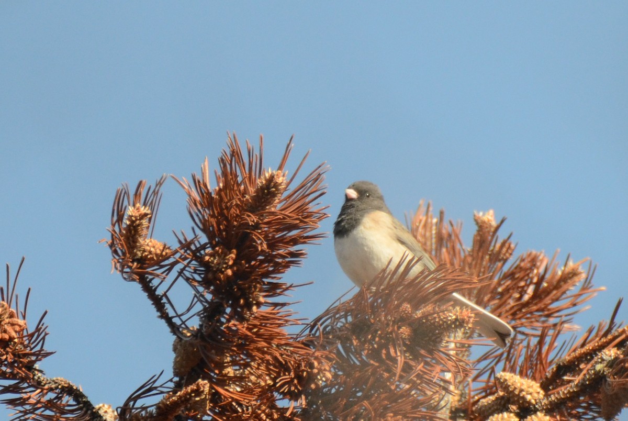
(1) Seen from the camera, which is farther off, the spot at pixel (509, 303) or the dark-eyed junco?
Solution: dark-eyed junco
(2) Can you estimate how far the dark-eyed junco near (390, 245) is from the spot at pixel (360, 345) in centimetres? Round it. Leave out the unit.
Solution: 24
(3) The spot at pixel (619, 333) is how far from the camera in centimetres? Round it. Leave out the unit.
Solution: 38
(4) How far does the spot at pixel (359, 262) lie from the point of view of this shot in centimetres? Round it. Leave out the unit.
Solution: 60
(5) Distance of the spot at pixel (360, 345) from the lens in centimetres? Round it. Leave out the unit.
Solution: 37
